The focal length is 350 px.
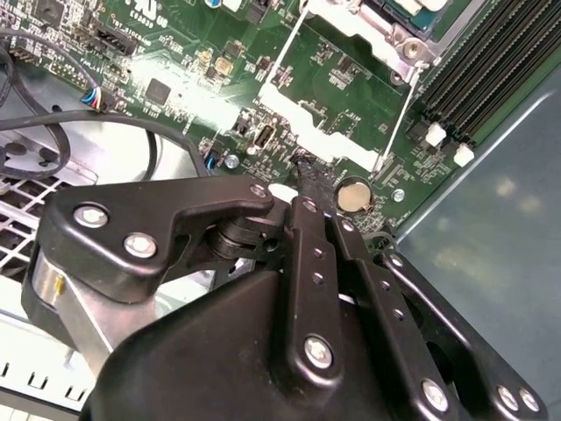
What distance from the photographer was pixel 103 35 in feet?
0.53

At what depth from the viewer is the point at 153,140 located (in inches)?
7.85

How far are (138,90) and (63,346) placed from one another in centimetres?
13.1

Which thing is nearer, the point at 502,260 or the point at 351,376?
the point at 351,376

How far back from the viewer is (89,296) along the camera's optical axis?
68 millimetres

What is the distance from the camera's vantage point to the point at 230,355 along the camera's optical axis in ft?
0.20

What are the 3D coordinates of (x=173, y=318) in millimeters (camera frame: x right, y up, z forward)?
(-19, -20, 63)

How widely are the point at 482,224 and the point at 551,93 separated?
2.86 inches

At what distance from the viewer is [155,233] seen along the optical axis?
75mm

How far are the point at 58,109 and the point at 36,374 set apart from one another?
14.4 cm

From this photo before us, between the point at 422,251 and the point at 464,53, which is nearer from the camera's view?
the point at 464,53

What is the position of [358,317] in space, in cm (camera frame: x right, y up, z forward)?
(2.1, -2.8, 8.9)

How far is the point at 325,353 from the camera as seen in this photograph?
0.06 metres

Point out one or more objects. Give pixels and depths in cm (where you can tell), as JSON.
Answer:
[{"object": "cpu cover", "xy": [307, 119], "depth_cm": 14.3}, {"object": "thin wire lever", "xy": [399, 123]}, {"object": "coin battery", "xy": [352, 195], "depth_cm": 20.4}]

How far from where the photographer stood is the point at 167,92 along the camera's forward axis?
0.18 meters

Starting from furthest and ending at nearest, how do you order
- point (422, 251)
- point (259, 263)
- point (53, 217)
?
1. point (422, 251)
2. point (259, 263)
3. point (53, 217)

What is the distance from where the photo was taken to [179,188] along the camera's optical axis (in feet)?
0.31
